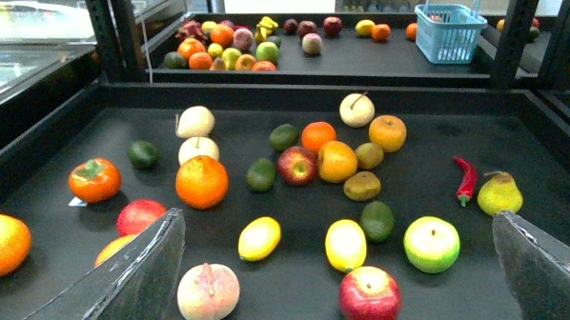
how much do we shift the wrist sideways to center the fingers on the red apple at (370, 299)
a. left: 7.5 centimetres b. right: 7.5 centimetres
b.
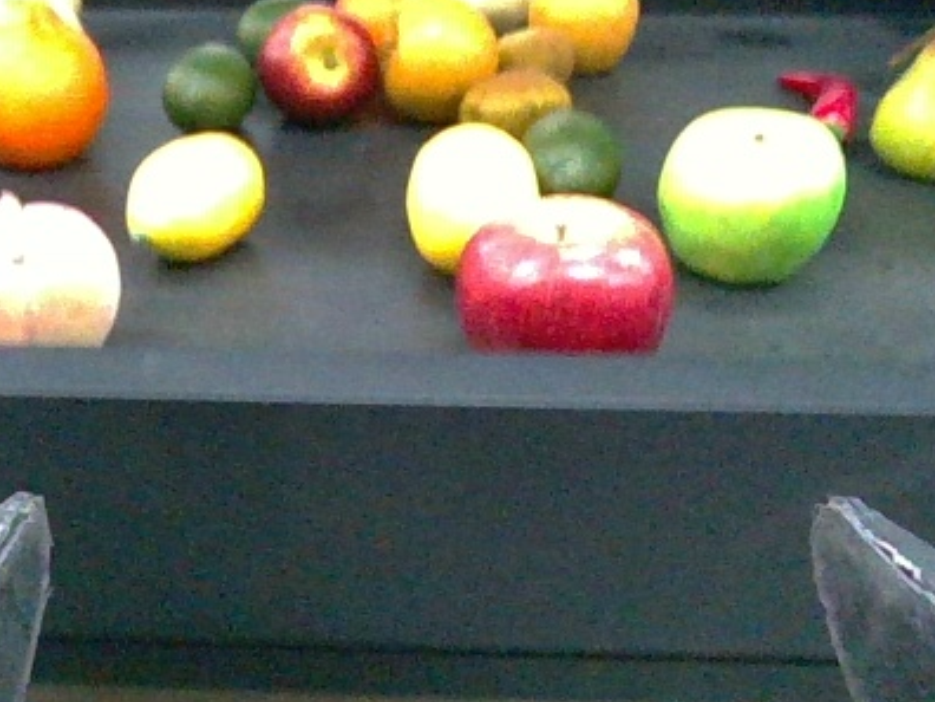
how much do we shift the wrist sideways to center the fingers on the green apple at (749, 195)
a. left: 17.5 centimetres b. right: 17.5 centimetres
b.
